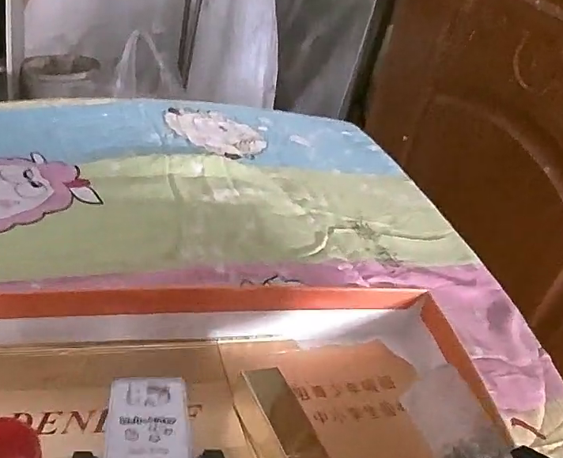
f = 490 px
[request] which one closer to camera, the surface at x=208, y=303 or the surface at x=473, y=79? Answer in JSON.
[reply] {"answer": "surface at x=208, y=303"}
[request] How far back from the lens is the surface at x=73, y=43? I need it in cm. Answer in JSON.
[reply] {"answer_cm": 168.5}
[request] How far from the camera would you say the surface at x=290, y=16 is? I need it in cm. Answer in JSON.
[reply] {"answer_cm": 153.4}
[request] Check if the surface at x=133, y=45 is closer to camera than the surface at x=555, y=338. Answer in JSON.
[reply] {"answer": false}
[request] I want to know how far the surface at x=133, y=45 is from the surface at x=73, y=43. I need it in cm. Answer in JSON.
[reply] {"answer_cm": 76.4}
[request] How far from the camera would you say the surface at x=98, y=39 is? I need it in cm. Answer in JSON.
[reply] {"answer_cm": 171.7}
